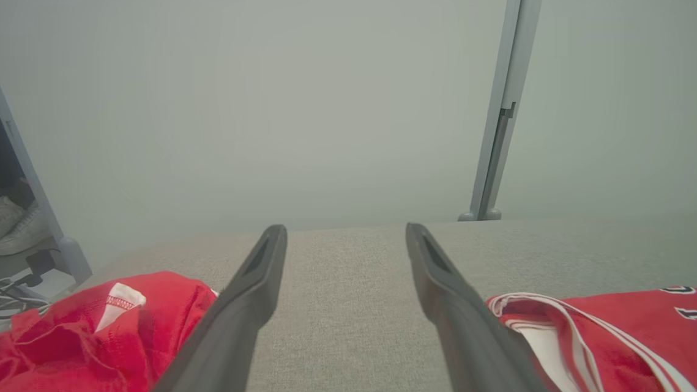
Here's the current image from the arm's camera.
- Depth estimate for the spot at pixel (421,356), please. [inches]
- It's 8.9 in away.
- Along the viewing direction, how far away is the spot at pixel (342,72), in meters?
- Around 0.601 m.
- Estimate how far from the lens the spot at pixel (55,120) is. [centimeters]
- Somewhere near 57.1 cm.
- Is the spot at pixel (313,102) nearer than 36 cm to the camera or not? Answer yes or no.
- no
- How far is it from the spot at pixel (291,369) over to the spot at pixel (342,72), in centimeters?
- It's about 53.5 cm.
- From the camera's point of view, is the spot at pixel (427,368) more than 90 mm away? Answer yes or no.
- yes
